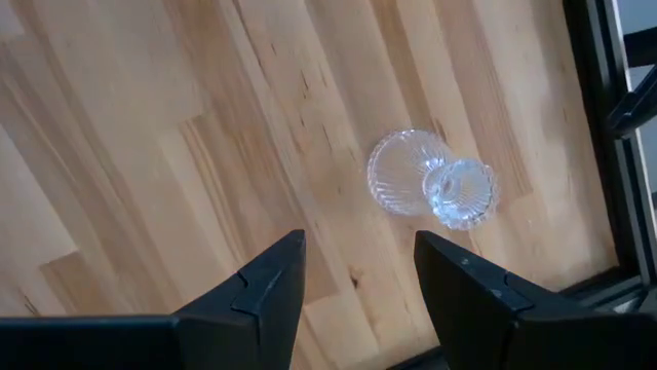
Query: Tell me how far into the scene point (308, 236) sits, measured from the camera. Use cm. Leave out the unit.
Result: 26.3
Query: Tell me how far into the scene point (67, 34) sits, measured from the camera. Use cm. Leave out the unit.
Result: 21.8
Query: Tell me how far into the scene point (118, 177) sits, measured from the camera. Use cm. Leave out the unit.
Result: 23.8
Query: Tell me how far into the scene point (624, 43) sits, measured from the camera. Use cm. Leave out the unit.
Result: 26.5
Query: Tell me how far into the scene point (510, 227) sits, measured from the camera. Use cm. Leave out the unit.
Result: 28.3
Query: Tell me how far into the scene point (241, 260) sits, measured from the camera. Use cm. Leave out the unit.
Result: 26.0
